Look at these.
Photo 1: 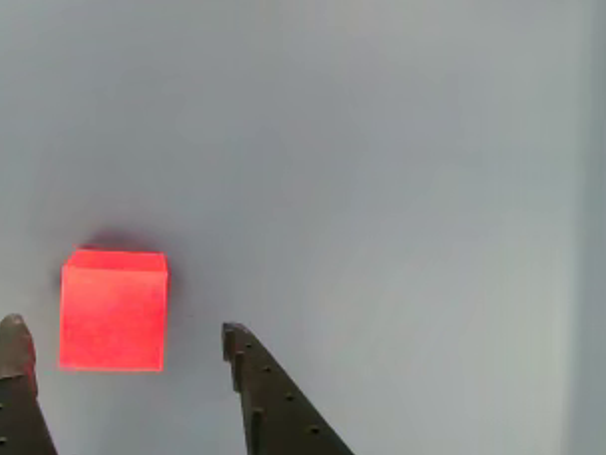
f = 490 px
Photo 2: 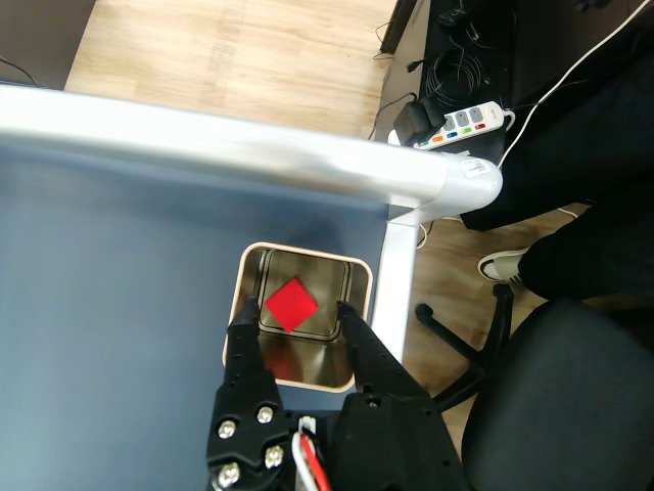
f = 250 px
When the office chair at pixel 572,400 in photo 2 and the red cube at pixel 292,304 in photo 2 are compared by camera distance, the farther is the office chair.
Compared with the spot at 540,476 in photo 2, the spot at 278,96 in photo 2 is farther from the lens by 51.0 cm.
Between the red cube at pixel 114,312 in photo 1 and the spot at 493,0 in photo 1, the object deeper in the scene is the spot at 493,0 in photo 1.
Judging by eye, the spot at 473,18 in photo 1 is 19.2 cm from the camera.
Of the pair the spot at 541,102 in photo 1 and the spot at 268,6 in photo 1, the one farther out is the spot at 541,102 in photo 1.
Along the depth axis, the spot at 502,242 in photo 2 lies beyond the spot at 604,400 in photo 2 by 54.2 cm.
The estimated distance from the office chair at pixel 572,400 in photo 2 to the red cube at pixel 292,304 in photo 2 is 63.2 cm.
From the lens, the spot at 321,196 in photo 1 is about 18.6 cm away.
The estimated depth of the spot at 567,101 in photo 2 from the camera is 53.1 cm.
